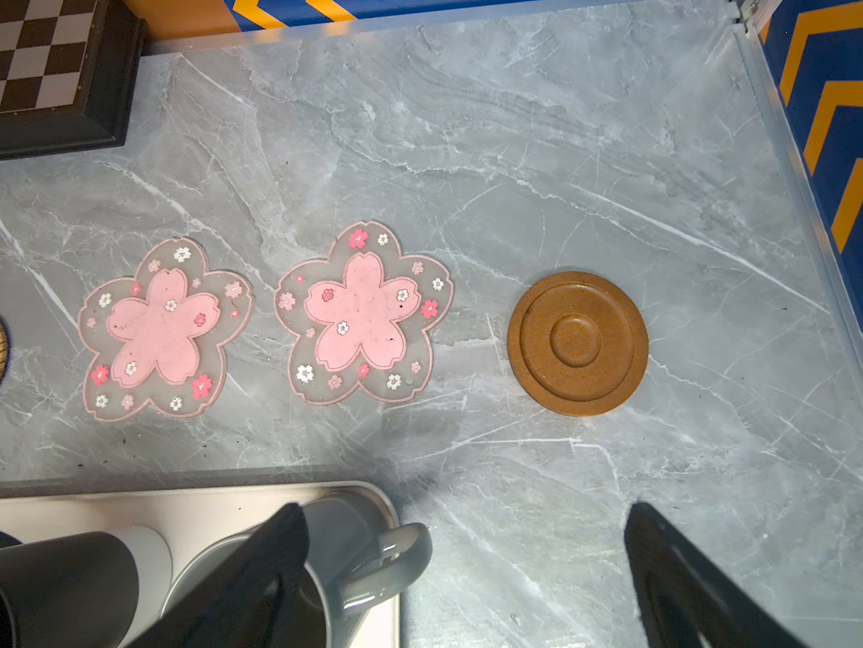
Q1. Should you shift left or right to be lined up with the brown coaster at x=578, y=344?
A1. right

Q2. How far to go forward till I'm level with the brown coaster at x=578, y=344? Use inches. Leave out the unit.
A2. 7.4

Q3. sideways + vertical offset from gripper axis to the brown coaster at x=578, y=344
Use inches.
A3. right by 3.7 / down by 2.5

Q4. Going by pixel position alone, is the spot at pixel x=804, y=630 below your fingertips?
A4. yes

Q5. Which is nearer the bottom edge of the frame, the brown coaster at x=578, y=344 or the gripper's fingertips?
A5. the gripper's fingertips

